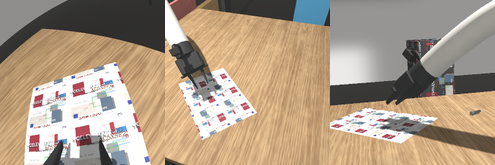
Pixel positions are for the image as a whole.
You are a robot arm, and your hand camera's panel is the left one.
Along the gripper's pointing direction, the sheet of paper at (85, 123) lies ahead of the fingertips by 2.9 in.
